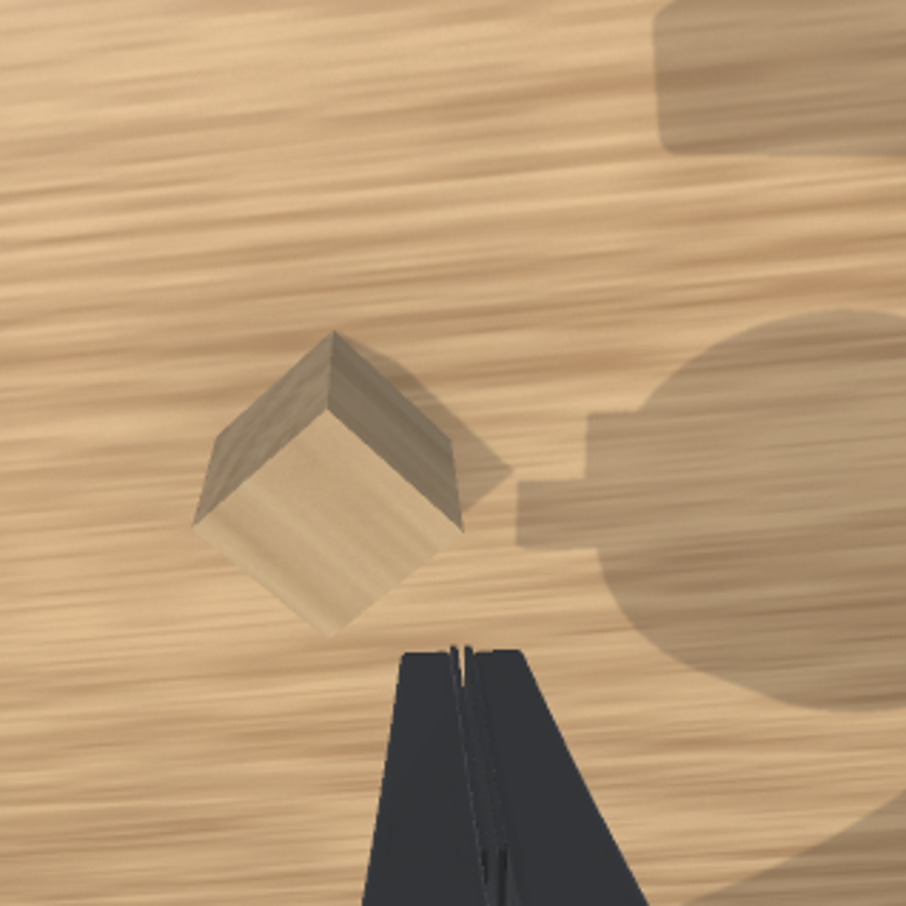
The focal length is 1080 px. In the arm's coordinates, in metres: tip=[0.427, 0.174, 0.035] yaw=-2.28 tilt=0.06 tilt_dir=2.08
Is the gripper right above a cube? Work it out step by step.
Cube: at (331, 488)
Going straight down, the gripper lands at: (422, 346)
Gap right in the picture ≈ -0.016 m
Gap up in the picture ≈ -0.012 m
Picture right, in the arm's axes = (cos(yaw), sin(yaw)) = (cos(-2.28), sin(-2.28)) = (-0.651, -0.759)
Picture up, in the arm's axes = (-sin(yaw), cos(yaw)) = (0.759, -0.651)
Move = gap right · picture right + gap up · picture up = -0.016 · (-0.651, -0.759) + (-0.012) · (0.759, -0.651) = (0.001, 0.020) m
Goal = tip + move = (0.427, 0.174) + (0.001, 0.020) = (0.428, 0.194) m
Length of the move = √(0.001² + 0.020²) = 0.02002 m
Lined up (within 0.02 m)? 0.02002 ≥ 0.02, so no
